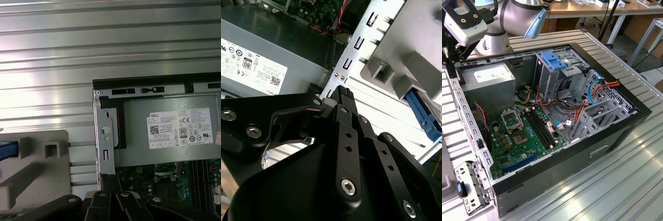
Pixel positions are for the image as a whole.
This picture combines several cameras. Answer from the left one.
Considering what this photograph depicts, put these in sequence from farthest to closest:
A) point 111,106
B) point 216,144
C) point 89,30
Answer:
point 89,30 → point 216,144 → point 111,106

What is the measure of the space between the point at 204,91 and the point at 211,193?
0.827 feet

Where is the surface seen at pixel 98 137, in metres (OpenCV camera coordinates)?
(-0.013, 0.029, 0.197)

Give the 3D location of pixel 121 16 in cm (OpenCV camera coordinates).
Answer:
(2.3, -19.9, 38.8)

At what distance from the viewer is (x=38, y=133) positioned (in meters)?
0.354

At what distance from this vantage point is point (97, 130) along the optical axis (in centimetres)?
19.8

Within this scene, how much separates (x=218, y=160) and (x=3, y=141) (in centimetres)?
42.9

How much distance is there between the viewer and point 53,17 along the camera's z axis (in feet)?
1.227

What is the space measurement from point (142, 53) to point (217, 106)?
20.7cm

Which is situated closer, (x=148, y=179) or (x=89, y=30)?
(x=148, y=179)

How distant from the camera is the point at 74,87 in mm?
371

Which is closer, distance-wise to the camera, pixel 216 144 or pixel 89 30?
pixel 216 144

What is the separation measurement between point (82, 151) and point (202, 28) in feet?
1.197

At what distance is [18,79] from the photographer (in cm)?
36.1

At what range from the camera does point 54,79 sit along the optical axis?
0.368m

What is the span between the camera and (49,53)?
14.55 inches

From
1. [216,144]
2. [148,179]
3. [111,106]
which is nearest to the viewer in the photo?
[111,106]

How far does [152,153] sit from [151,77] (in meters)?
0.088

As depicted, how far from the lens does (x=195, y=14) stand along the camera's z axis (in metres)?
0.404

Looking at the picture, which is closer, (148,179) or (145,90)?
(145,90)

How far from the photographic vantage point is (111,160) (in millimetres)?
197

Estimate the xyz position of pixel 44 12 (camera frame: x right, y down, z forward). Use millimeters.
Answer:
(-139, -206, 373)

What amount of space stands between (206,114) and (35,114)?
0.299 m
